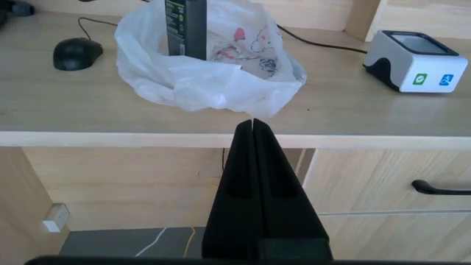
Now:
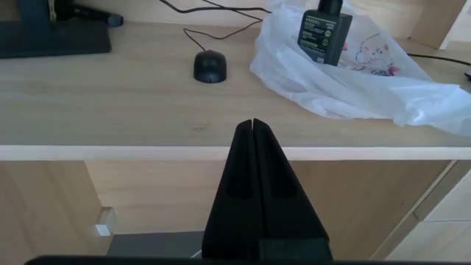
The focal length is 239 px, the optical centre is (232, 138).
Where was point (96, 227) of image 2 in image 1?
[44, 223]
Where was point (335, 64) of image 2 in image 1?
[201, 51]
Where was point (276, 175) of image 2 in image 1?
on the gripper
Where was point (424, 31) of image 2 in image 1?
[355, 23]
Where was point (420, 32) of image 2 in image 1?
[352, 24]
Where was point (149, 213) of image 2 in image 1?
[102, 210]
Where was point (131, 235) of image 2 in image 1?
[86, 231]
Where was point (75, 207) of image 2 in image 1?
[12, 202]
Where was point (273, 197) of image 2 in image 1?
on the gripper
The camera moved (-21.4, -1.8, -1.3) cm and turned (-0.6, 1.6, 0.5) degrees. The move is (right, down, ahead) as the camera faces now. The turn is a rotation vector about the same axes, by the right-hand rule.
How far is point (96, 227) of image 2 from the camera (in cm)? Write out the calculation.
Match in image 1: (44, 223)
Lens distortion: small
Without the rotation = (44, 223) rotated by (0.6, -1.6, -0.5) degrees = (34, 224)
Disparity in x = 34 - 96 = -62 px
Pixels from centre = 34 - 232 = -198 px
Depth = (focal length * move right - pixels from centre * move ahead) / disparity = (239 * (-21.4) - (-198) * (-1.3)) / (-62) = (-5114.6 - 257.4) / (-62) = -5372 / (-62) = 86.6 cm
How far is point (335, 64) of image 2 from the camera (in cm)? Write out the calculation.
Match in image 1: (201, 51)
Lens distortion: small
Without the rotation = (201, 51) rotated by (0.6, -1.6, -0.5) degrees = (193, 48)
Disparity in x = 193 - 335 = -142 px
Pixels from centre = 193 - 232 = -39 px
Depth = (focal length * move right - pixels from centre * move ahead) / disparity = (239 * (-21.4) - (-39) * (-1.3)) / (-142) = (-5114.6 - 50.7) / (-142) = -5165.3 / (-142) = 36.4 cm
